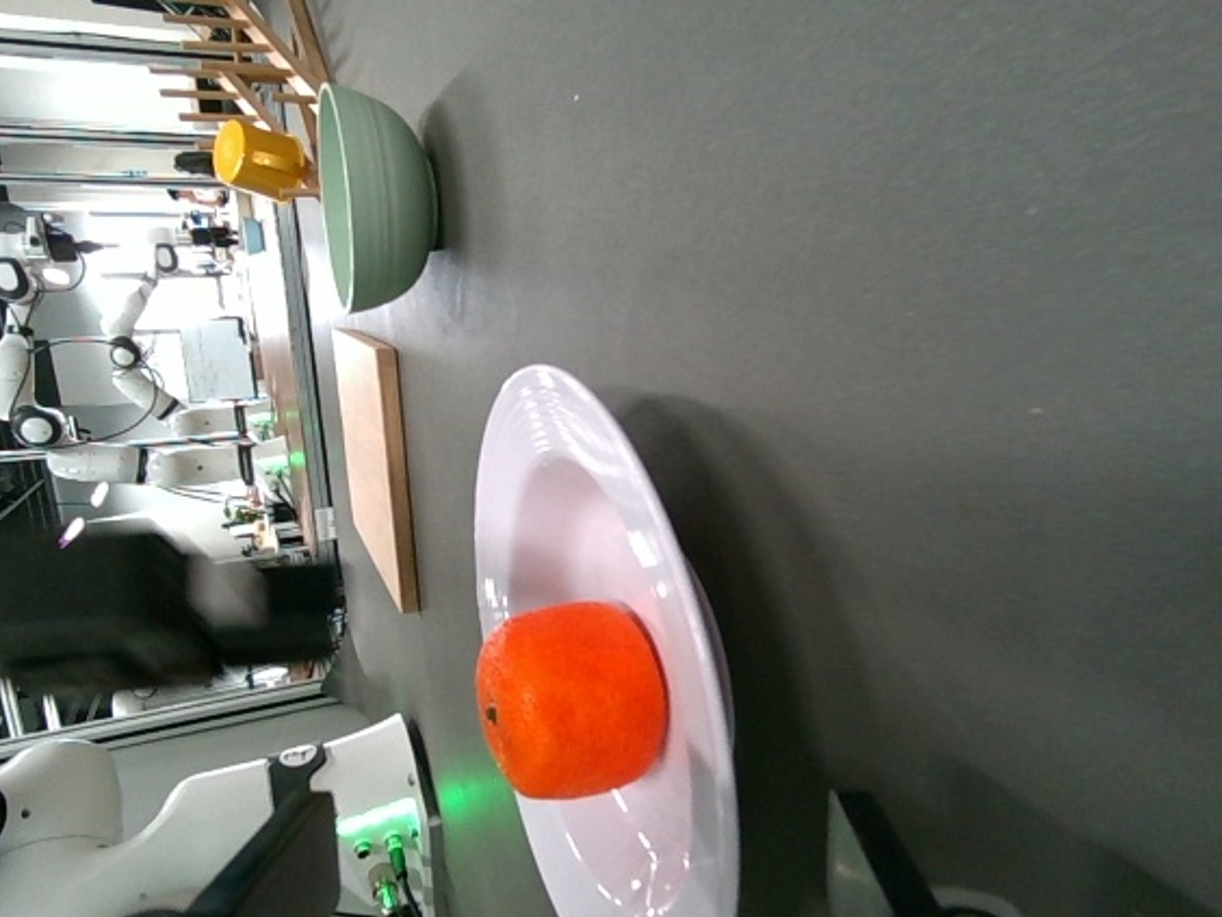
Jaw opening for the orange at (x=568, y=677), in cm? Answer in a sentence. The real width of the orange at (x=568, y=677) is roughly 6.3 centimetres.
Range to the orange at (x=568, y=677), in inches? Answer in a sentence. The camera sees the orange at (x=568, y=677) at a depth of 10.4 inches.
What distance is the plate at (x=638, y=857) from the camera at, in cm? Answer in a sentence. The plate at (x=638, y=857) appears at a camera distance of 29.3 centimetres.
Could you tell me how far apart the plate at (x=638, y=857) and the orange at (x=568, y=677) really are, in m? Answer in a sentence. In the real scene, the plate at (x=638, y=857) and the orange at (x=568, y=677) are separated by 0.077 metres, point to point.
